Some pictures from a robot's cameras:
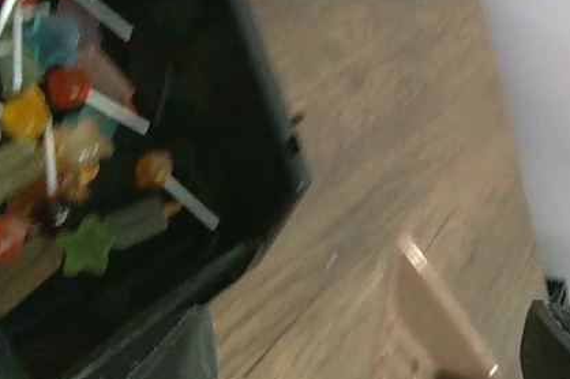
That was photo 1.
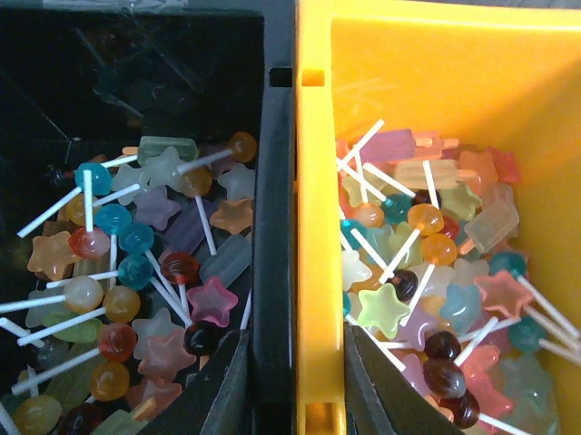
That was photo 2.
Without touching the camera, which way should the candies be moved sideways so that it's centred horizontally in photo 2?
Left
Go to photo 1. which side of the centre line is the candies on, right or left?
Left
